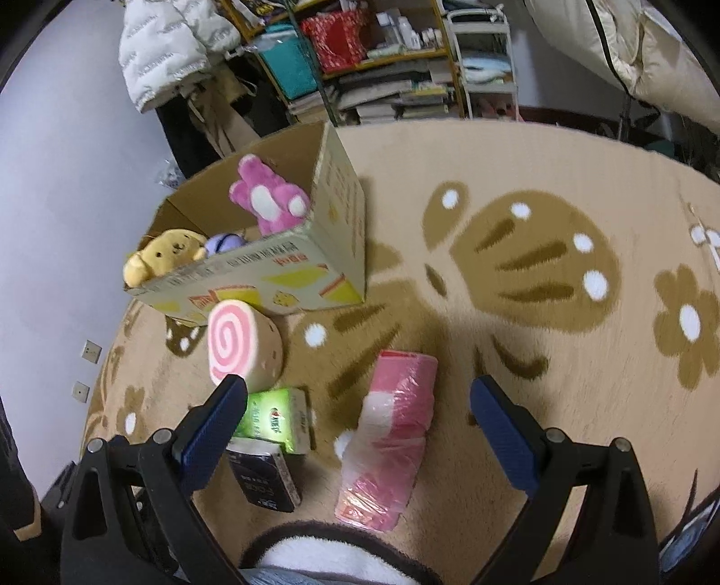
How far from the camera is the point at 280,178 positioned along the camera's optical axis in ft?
0.841

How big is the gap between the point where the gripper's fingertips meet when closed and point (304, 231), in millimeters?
87

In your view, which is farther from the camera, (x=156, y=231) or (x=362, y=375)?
(x=156, y=231)

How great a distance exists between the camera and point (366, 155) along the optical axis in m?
0.371

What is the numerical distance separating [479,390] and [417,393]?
84mm

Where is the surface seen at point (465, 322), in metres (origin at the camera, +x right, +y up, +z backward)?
(0.083, -0.019, -0.206)

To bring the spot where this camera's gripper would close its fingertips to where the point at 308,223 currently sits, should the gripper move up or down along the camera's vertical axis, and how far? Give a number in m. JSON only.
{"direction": "up", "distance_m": 0.080}

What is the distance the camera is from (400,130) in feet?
1.255

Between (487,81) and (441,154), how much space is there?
0.703 metres

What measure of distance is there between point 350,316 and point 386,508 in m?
0.161

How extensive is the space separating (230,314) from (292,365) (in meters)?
0.072

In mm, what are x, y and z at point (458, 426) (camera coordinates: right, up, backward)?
(70, -90, -171)

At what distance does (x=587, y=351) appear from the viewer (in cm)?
15.5

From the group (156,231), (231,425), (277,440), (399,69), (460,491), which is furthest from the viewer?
(399,69)

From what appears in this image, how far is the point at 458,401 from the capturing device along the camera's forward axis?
0.180 meters

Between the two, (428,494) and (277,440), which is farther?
(277,440)

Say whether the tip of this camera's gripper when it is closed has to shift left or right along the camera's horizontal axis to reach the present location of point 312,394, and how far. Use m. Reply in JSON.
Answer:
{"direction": "left", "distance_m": 0.040}

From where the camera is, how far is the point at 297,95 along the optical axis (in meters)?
0.855

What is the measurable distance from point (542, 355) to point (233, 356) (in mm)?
240

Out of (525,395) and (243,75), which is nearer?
(525,395)

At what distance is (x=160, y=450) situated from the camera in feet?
0.186

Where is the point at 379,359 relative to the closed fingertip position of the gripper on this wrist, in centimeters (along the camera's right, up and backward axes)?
(1.4, -0.9, -7.3)

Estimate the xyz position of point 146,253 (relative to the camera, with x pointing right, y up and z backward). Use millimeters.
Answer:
(-219, 46, -221)

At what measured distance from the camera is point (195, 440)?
66 mm

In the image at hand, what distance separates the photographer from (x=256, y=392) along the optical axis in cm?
21.3

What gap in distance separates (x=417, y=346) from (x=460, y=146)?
27.8 centimetres

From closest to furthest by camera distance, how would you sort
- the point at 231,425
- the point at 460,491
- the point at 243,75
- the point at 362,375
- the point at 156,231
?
the point at 231,425, the point at 460,491, the point at 362,375, the point at 156,231, the point at 243,75
